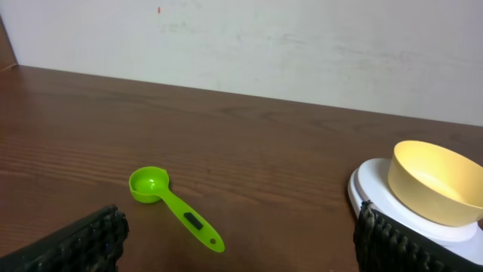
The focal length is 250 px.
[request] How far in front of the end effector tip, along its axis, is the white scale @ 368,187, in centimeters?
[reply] 18.4cm.
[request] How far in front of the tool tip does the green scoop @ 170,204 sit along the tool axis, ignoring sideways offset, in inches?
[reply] 5.8in.
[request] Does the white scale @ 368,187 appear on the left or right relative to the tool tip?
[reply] Right.
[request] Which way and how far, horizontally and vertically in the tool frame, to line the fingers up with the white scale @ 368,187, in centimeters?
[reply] 16.3cm to the right; 12.7cm down.
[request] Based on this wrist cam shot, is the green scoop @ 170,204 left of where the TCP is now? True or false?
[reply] True.
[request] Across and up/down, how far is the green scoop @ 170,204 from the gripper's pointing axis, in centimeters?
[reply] 8.3cm to the left; 12.1cm down.
